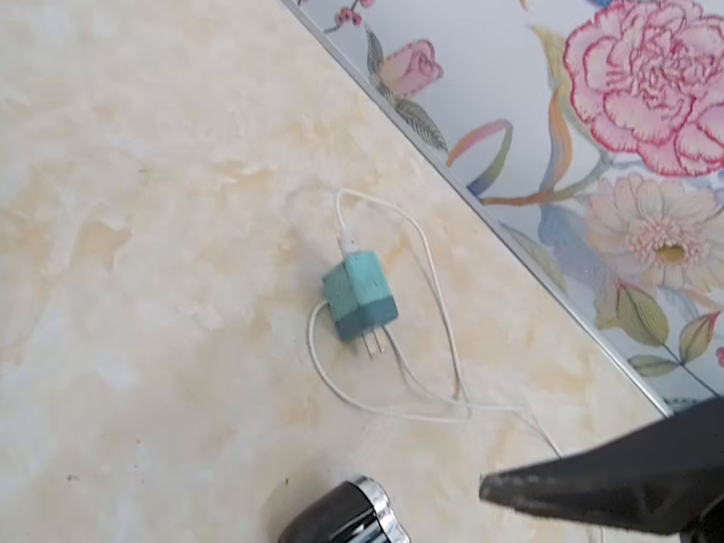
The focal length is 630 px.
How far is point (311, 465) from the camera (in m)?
0.373
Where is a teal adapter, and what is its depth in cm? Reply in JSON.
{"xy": [359, 291], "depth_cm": 40.1}
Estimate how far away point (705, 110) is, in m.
0.488
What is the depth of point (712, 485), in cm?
18.1
